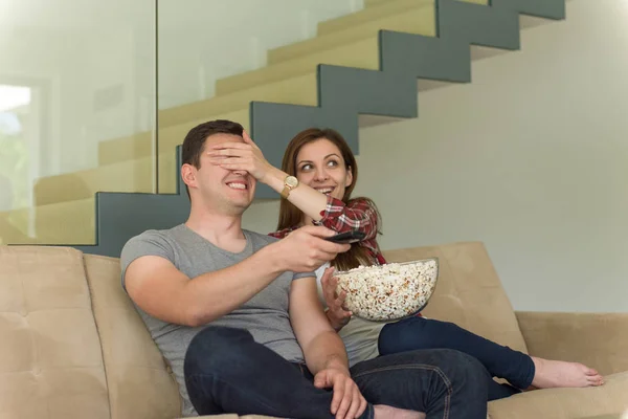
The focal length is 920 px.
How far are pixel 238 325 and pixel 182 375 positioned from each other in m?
0.18

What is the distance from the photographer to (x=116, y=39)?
10.3ft

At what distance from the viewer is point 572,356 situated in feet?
9.04

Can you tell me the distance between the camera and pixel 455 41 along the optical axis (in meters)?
3.82

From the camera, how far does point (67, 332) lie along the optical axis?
2002 mm

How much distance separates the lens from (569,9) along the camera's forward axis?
500 cm

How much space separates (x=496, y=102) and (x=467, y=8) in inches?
56.2

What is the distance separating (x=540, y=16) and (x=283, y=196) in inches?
83.0

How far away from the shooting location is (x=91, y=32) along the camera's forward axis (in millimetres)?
3094

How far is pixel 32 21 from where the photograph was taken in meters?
2.99

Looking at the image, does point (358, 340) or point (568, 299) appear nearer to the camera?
point (358, 340)

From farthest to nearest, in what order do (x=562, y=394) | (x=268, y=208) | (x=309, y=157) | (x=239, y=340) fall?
(x=268, y=208) > (x=309, y=157) > (x=562, y=394) > (x=239, y=340)

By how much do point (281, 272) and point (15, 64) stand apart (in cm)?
155

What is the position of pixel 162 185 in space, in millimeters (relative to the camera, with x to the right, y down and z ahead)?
(-516, -80, 3135)

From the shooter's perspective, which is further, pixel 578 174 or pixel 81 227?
pixel 578 174

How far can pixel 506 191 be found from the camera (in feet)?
16.9

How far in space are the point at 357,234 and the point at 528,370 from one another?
80 centimetres

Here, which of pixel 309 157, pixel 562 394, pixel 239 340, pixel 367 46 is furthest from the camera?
pixel 367 46

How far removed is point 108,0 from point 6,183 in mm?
724

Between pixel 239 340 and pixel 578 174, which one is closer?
pixel 239 340

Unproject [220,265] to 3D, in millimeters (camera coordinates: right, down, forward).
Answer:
(-218, 130, 2137)

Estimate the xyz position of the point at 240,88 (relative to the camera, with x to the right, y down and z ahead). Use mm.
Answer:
(-270, -443, 3365)

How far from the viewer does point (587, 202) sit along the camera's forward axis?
16.0ft
